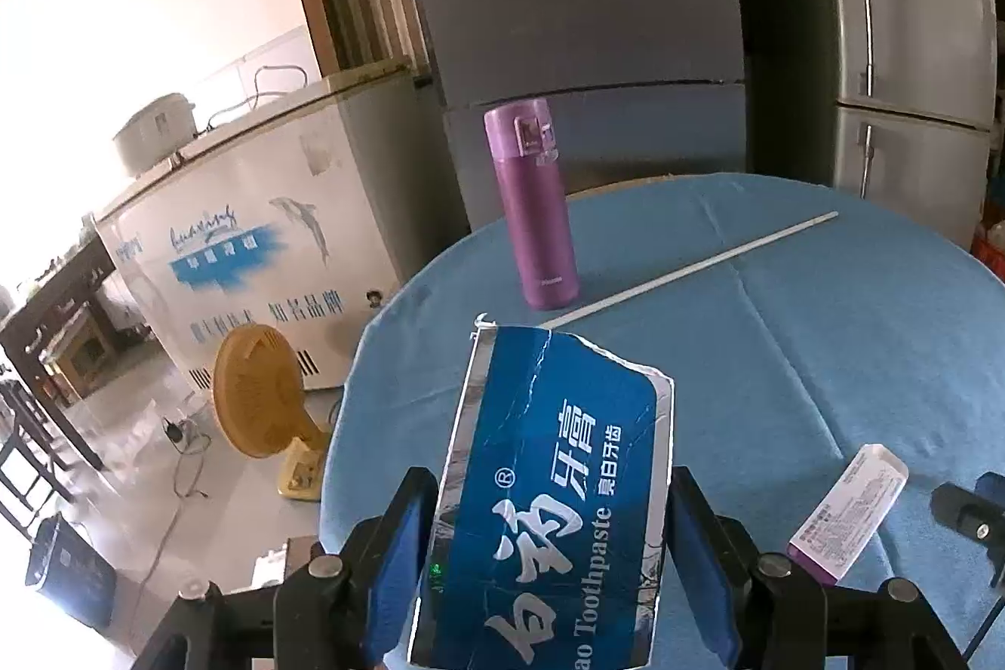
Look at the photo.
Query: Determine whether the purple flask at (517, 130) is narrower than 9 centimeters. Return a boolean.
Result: true
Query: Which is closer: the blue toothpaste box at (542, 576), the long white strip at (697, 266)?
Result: the blue toothpaste box
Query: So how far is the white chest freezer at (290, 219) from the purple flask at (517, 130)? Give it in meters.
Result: ~0.839 meters
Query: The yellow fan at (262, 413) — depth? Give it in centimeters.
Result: Maybe 96.0 centimeters.
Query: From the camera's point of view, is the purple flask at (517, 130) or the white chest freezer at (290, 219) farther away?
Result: That's the white chest freezer.
